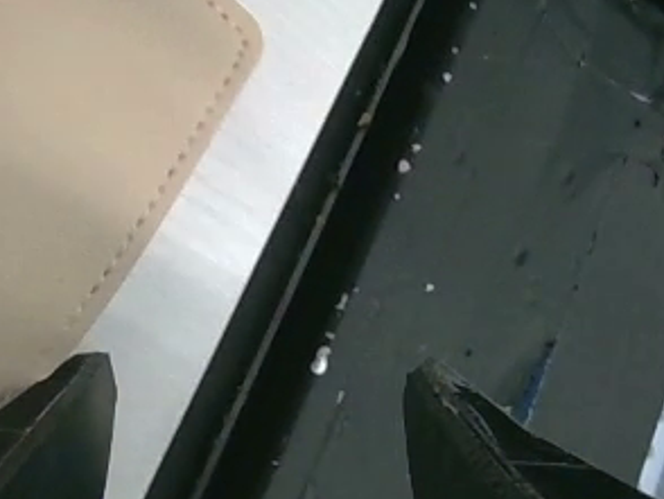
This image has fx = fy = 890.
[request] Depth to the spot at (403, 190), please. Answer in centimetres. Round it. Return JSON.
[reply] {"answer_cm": 19}
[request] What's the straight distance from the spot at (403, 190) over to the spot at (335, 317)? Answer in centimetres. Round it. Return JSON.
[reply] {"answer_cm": 3}
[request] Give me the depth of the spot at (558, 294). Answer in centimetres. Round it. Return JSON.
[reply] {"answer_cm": 22}
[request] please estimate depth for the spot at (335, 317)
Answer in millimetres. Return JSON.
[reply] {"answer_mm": 183}
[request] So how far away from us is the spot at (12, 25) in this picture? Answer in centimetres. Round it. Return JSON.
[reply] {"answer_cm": 12}
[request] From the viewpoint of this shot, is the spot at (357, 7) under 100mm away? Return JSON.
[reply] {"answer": false}
